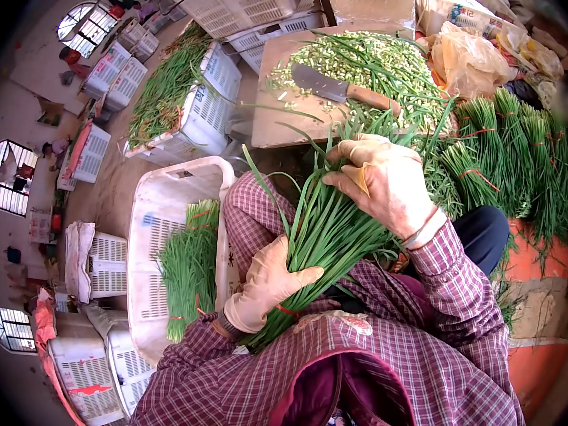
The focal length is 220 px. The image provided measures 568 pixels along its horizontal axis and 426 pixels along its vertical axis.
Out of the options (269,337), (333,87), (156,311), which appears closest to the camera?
(269,337)

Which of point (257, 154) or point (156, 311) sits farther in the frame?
point (257, 154)

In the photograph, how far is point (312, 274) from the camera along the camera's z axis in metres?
0.294

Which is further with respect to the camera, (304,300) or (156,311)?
(156,311)

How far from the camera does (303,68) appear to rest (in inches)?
17.68

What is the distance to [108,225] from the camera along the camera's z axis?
138.5 centimetres

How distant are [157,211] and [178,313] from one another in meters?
0.401

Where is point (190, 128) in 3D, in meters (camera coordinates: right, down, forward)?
(-0.357, -0.320, 0.732)

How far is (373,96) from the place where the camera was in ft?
1.152

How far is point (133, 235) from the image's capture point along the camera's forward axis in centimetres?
64.6

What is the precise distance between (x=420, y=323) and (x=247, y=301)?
0.298 m

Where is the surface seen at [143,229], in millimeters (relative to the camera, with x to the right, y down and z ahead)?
(-525, 61, 691)

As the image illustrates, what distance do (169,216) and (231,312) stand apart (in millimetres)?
674

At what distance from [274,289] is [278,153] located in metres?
0.693

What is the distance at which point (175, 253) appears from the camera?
0.726 meters

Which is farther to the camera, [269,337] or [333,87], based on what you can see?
[333,87]

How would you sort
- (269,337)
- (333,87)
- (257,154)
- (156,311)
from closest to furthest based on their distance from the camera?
(269,337) → (333,87) → (156,311) → (257,154)

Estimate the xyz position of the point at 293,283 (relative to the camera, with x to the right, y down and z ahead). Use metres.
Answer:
(0.012, 0.093, 0.279)

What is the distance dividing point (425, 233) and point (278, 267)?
187 mm

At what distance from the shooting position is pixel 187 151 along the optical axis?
2.758 feet

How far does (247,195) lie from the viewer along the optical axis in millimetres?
436

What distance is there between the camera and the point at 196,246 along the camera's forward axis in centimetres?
72.2

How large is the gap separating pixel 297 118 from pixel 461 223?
0.392 meters
